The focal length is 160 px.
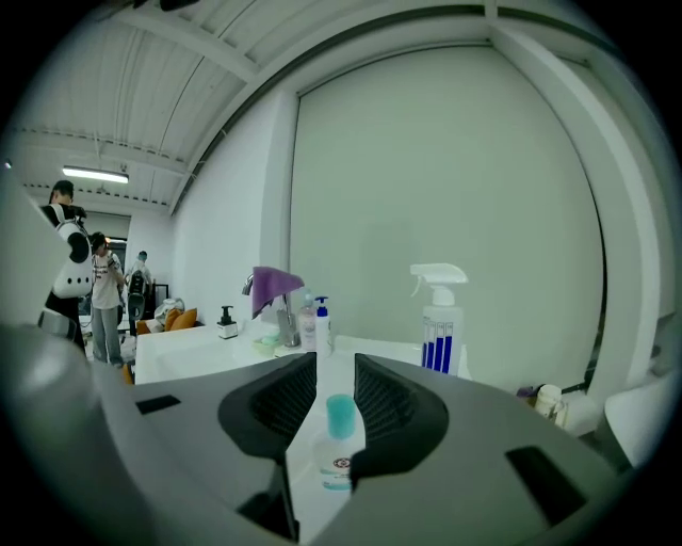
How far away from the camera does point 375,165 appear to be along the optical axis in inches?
24.74

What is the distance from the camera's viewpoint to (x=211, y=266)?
106.5 centimetres

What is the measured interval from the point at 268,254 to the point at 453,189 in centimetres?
86.0

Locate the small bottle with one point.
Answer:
(336, 459)

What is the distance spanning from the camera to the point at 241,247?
818 mm

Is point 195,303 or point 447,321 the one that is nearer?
point 447,321

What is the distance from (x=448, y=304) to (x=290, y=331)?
463 mm

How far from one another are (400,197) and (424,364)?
1.955 feet

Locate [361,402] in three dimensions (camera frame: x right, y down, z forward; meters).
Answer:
(0.016, 0.084, 0.091)

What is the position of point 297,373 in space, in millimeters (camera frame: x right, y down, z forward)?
(-23, 56, 83)

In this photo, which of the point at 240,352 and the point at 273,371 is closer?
the point at 273,371

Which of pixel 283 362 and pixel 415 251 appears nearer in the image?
pixel 283 362

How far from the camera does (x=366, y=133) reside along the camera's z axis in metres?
0.65

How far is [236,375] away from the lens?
64 millimetres

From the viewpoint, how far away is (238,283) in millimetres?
823

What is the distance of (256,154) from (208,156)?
1.75m

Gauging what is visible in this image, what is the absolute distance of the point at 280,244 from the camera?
83.9cm

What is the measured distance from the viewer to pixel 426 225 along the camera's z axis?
54.0cm
